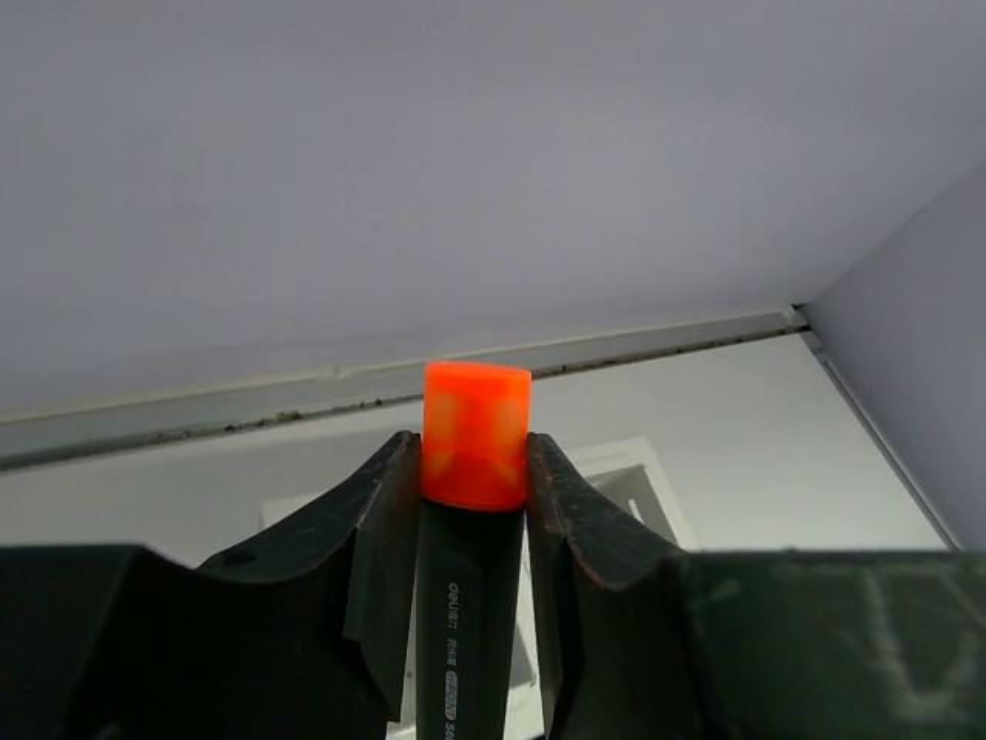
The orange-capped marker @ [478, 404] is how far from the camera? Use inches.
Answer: It's roughly 5.2 in from the lens.
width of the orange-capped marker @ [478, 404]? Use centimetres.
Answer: Looks like 2.3 cm.
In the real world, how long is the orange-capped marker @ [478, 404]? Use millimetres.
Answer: That's around 33 mm.
